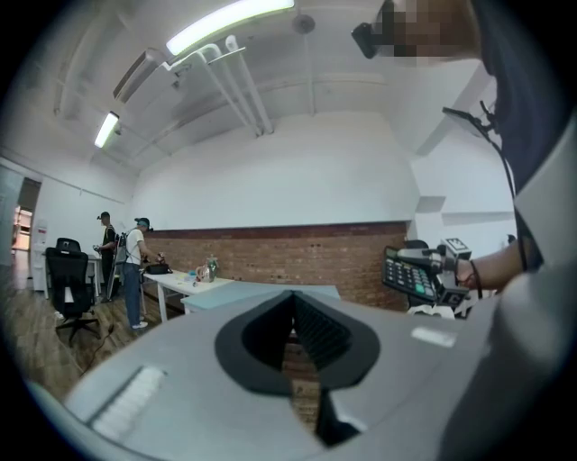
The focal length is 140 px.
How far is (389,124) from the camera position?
1425 millimetres

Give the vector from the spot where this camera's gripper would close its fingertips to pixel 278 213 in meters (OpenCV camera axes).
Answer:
(-0.130, -0.196, 1.366)

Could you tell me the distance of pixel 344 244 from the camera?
4.658ft

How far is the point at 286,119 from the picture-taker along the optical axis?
172.3cm

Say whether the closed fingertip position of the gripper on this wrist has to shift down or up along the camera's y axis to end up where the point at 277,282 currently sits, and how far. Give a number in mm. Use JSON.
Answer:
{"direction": "down", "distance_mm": 573}

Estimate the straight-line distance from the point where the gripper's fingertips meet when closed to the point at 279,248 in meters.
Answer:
1.454

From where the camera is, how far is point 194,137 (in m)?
1.904

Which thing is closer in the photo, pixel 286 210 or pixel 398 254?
pixel 398 254

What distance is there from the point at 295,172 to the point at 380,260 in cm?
138.6

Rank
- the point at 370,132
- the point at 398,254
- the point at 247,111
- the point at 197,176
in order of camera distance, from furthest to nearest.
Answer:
the point at 197,176 > the point at 370,132 > the point at 247,111 > the point at 398,254

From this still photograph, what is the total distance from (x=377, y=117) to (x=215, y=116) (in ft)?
7.964

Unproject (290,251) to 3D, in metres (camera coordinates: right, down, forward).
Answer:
(0.015, 0.278, 1.514)

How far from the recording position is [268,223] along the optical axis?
4.849 ft

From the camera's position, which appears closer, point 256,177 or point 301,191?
point 301,191

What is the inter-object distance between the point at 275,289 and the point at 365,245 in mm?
1062

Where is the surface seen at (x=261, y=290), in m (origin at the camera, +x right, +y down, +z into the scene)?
(-0.269, 0.624, 1.258)

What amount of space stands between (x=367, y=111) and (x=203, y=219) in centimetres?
286.0

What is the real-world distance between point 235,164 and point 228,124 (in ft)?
2.707

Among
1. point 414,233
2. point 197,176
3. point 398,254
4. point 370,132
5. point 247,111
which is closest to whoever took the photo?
point 398,254

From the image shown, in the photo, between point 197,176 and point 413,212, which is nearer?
point 413,212

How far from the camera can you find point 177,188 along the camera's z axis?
190.4 centimetres

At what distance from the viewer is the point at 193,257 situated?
175.7cm

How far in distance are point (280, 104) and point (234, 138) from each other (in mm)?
852

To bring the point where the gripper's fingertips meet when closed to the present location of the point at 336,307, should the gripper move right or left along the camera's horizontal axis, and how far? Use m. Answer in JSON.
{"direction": "right", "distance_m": 0.022}

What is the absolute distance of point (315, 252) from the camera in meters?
1.464

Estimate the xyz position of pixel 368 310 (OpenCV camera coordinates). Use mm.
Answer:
(48, 51, 69)

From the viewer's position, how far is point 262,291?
122.8cm
